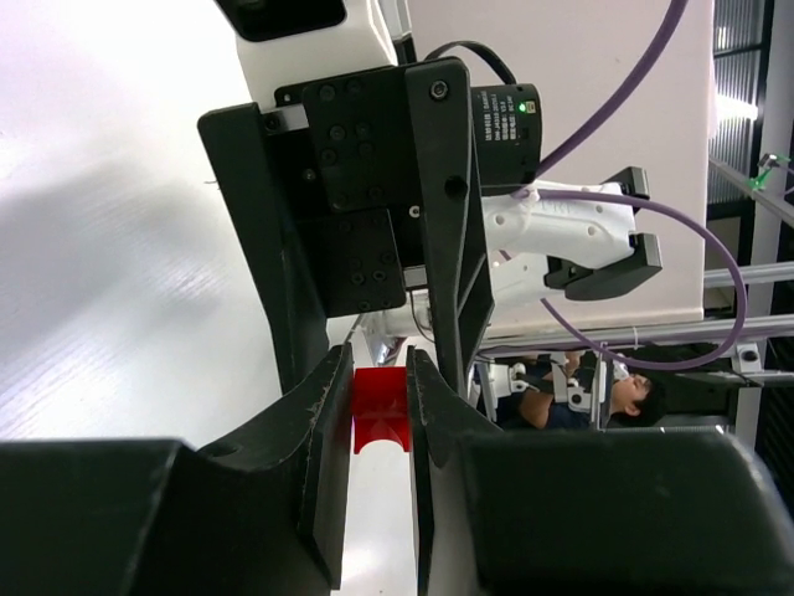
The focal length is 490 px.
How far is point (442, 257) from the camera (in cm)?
16.8
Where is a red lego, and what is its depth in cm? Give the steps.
Location: (379, 414)
Edges: (378, 368), (382, 440)
Size in the image = √((382 − 378)² + (440 − 368)²) = 72 px
Real size ≈ 2.1 cm
Distance from the camera = focal length × real size / size in the image = 490 × 2.1 / 72 = 14.3 cm
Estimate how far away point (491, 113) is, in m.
0.26
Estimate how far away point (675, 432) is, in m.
0.03
